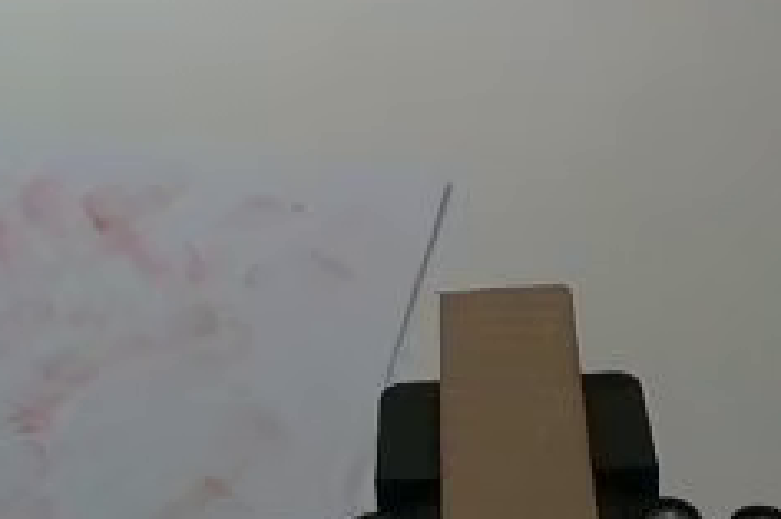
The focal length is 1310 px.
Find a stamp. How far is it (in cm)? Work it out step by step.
Location: (507, 474)
Edge pixels: (442, 490), (598, 483)
Apparent size = √((598 - 442)² + (490 - 483)²) = 156 px
True size ≈ 1.8 cm
Distance from the camera = focal length × true size / apparent size = 1310 × 1.8 / 156 = 15.1 cm
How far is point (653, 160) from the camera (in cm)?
39.8
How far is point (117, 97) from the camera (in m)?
0.42
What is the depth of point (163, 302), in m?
0.34
